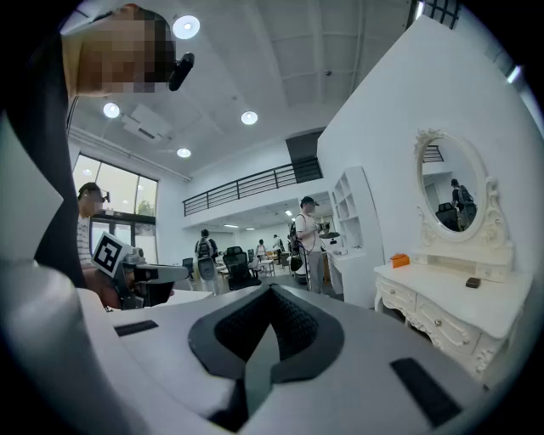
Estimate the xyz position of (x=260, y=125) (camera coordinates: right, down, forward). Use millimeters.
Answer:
(-469, -3659, 4303)

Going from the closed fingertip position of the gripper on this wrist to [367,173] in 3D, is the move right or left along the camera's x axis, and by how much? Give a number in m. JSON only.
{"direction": "right", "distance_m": 1.237}

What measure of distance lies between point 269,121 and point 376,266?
547.9 cm

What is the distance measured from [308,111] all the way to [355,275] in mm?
5725

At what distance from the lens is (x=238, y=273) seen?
2431mm

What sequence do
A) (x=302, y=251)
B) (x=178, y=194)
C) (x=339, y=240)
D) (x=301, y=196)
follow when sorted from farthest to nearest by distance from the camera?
(x=178, y=194) → (x=301, y=196) → (x=339, y=240) → (x=302, y=251)

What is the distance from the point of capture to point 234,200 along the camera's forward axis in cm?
467.0

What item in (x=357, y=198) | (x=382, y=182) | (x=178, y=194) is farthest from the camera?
(x=178, y=194)

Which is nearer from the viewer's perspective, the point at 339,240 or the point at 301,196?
the point at 339,240

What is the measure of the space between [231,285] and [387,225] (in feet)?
8.211

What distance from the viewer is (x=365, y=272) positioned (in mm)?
1344

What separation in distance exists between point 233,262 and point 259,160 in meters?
3.934

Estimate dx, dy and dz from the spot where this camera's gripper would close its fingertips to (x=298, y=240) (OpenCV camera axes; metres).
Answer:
(0.409, 0.274, 1.830)

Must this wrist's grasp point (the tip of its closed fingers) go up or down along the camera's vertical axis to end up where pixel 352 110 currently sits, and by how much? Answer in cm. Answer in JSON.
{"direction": "up", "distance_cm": 145.9}

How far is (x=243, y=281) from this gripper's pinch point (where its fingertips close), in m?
2.533

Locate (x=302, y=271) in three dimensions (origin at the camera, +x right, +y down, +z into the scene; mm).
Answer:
(683, 1200, 2812)

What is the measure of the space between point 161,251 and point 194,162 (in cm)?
403.0

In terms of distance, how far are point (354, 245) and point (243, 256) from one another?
2.179 meters

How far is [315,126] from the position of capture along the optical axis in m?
4.035

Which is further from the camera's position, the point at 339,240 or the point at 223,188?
the point at 223,188

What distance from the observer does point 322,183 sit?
392.1 centimetres

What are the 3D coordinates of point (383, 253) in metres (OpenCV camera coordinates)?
(1.411, 0.432, 1.302)

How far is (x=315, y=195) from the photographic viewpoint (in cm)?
412.7

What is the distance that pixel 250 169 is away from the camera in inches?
188.14

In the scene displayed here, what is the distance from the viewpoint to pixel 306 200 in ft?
6.580

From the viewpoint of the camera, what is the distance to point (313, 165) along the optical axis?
418.7cm
